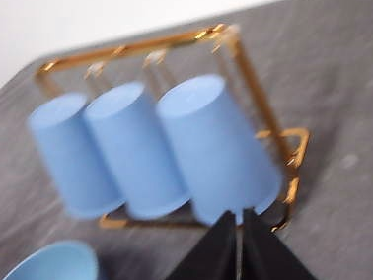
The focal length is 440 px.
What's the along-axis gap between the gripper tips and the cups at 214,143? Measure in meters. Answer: 0.202
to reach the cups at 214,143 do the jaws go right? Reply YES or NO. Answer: NO
